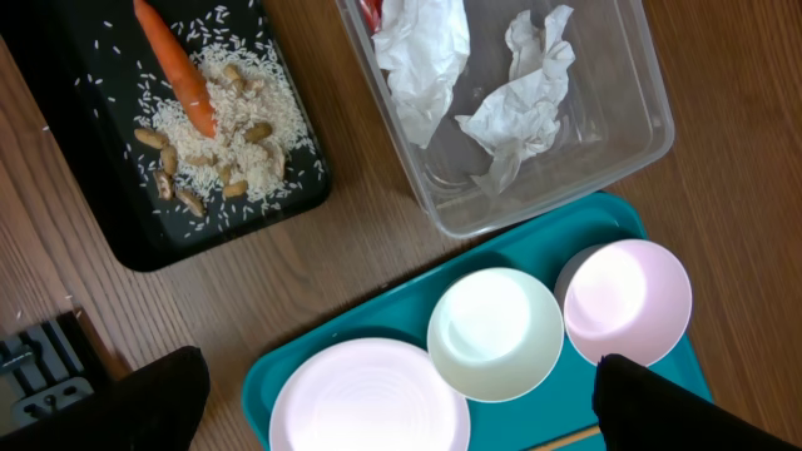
> gap between jaw tips and the black tray at (52, 29) in centimeters? Return JSON.
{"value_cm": 41.6}
> gap between jaw tips and the carrot at (188, 82) in centimeters? Return JSON.
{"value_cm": 31.9}
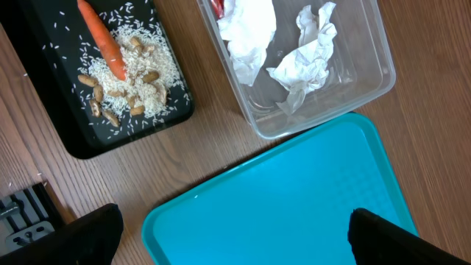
> gap between jaw tips and the carrot at (107, 44) in centimeters? Return JSON.
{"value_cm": 32.3}
> gap between jaw tips and the black tray at (30, 17) in centimeters? Return JSON.
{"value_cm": 41.6}
